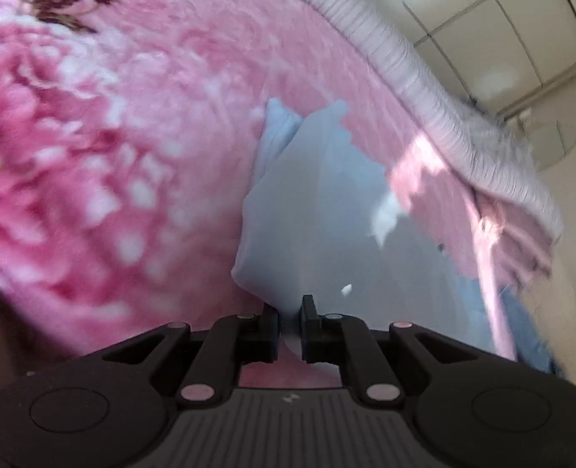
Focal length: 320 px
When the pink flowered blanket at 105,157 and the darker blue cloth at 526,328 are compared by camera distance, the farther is the darker blue cloth.
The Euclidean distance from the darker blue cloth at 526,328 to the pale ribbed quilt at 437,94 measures 0.726m.
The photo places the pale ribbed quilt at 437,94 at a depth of 0.773m.
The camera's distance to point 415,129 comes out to 0.759m.
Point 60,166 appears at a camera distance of 0.118m.
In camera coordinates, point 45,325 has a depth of 0.096m.
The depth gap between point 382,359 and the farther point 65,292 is 0.035m.
